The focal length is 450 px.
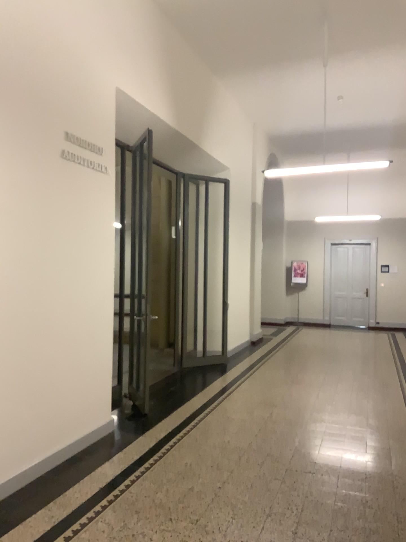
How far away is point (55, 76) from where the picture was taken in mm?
3596

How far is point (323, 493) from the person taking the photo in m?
3.27

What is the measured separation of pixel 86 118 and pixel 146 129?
3.27 feet

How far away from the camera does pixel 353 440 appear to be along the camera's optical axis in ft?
13.9

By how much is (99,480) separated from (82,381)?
35.9 inches

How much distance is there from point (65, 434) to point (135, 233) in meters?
1.99

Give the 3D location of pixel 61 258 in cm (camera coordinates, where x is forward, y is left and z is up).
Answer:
(371, 115, 6)

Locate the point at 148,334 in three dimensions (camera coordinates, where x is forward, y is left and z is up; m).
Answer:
(4.93, 0.59, -0.75)

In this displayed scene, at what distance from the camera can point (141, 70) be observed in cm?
497

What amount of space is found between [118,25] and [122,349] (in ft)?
10.6

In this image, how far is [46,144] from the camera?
11.5ft

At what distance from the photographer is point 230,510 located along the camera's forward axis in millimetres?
2982

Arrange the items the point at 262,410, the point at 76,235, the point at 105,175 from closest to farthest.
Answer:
the point at 76,235
the point at 105,175
the point at 262,410

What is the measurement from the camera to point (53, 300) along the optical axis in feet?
11.8

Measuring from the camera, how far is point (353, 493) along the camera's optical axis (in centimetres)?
328

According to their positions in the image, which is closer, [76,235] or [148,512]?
[148,512]

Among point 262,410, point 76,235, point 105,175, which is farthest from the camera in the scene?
point 262,410

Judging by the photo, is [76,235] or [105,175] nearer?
[76,235]

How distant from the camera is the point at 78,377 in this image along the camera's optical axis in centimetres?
397

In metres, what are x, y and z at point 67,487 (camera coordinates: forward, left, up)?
(3.30, 0.98, -1.61)

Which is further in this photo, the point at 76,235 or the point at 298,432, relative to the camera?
the point at 298,432

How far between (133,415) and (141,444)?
2.18 ft

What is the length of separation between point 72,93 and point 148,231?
5.14ft
